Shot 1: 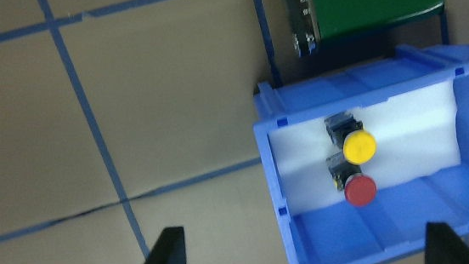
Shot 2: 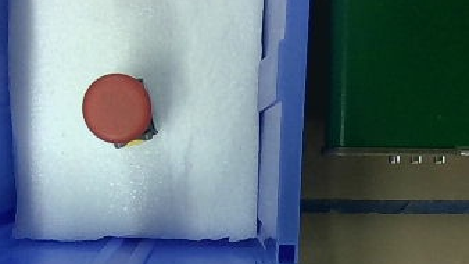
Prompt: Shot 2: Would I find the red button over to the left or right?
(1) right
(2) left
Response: 2

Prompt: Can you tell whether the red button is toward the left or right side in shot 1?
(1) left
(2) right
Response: 2

